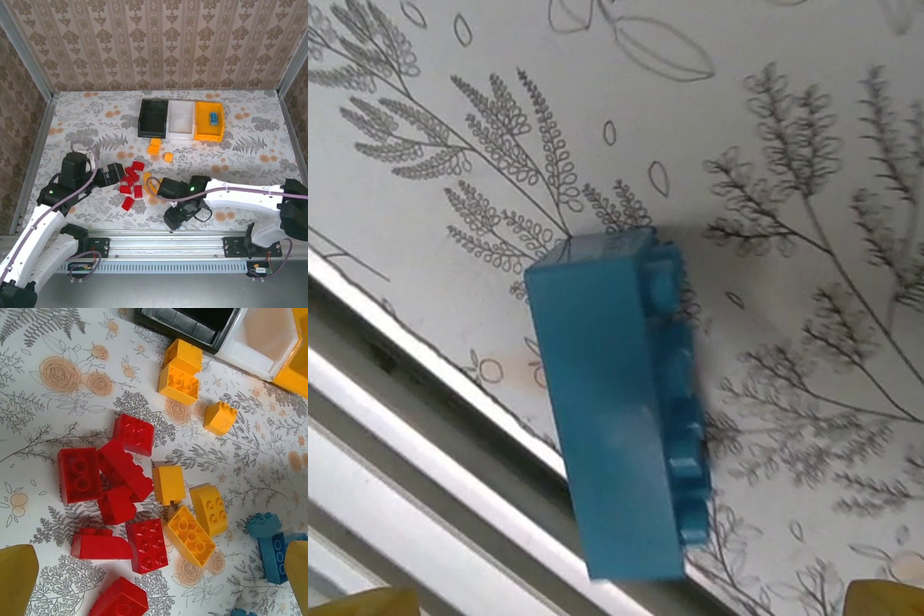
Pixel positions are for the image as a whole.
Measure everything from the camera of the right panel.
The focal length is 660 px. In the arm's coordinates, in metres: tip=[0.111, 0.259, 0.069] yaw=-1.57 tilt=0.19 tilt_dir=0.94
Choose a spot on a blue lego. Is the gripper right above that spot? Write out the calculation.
Blue lego: pixel (622, 406)
Spot straight below the gripper: (654, 503)
Offset right in the picture ≈ -0.005 m
Offset up in the picture ≈ 0.019 m
Picture right, in the arm's axes = (cos(yaw), sin(yaw)) = (cos(-1.57), sin(-1.57)) = (0.001, -1.000)
Picture up, in the arm's axes = (-sin(yaw), cos(yaw)) = (1.000, 0.001)
Move = offset right * picture right + offset up * picture up = -0.005 * (0.001, -1.000) + 0.019 * (1.000, 0.001) = (0.019, 0.005) m
Goal = tip + move = (0.111, 0.259) + (0.019, 0.005) = (0.130, 0.264) m
Length of the move = sqrt(0.019^2 + 0.005^2) = 0.01965 m
Lined up (within 0.02 m)? 0.01965 < 0.02, so yes
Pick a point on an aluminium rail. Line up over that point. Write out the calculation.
Aluminium rail: pixel (318, 414)
Spot straight below the gripper: (654, 503)
Offset right in the picture ≈ -0.088 m
Offset up in the picture ≈ -0.001 m
Picture right, in the arm's axes = (cos(yaw), sin(yaw)) = (cos(-1.57), sin(-1.57)) = (0.001, -1.000)
Picture up, in the arm's axes = (-sin(yaw), cos(yaw)) = (1.000, 0.001)
Move = offset right * picture right + offset up * picture up = -0.088 * (0.001, -1.000) + (-0.001) * (1.000, 0.001) = (-0.001, 0.088) m
Goal = tip + move = (0.111, 0.259) + (-0.001, 0.088) = (0.110, 0.347) m
Length of the move = sqrt((-0.001)^2 + 0.088^2) = 0.088 m
Already lined up (within 0.02 m)? 0.088 >= 0.02, so no
